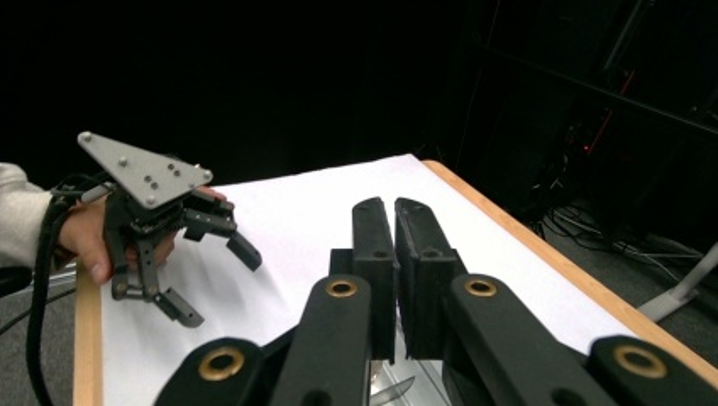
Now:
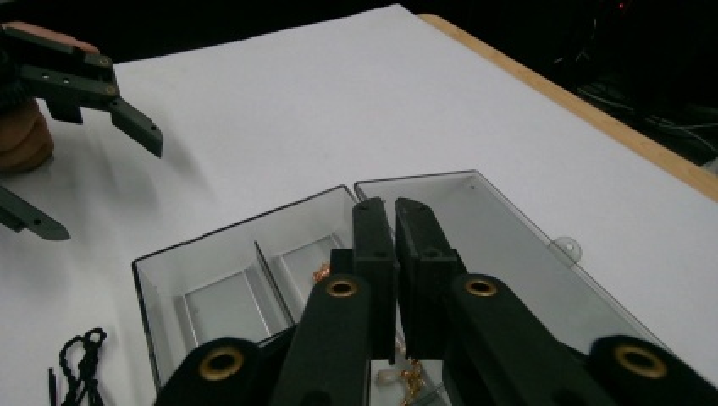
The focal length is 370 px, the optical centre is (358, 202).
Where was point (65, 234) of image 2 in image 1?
[199, 324]
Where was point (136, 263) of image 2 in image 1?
hidden
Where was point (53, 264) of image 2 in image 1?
[175, 345]
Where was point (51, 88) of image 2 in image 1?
[197, 223]
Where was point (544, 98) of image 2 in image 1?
[518, 243]
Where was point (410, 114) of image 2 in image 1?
hidden
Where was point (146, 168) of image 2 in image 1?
[233, 275]
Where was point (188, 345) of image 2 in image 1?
out of view
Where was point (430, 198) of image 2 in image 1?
hidden
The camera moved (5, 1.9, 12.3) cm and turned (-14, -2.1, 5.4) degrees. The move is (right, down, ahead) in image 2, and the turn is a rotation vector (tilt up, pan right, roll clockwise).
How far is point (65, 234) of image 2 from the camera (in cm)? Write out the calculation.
Match in image 1: (199, 324)
Lens distortion: small
Corrected for the turn = (199, 324) rotated by (14, 2.1, -5.4) degrees = (230, 241)
Parallax in x = 230 − 65 = 165 px
Pixels from centre = 230 − 358 = -128 px
Depth = (focal length × move right − pixels from centre × move ahead) ÷ parallax = (370 × 5 − (-128) × 12.3) ÷ 165 = (1850 − (-1574.4)) ÷ 165 = 3424.4 ÷ 165 = 20.8 cm
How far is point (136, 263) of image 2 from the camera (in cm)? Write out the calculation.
Match in image 1: hidden, so can't triangulate
Depth ≈ 18.2 cm
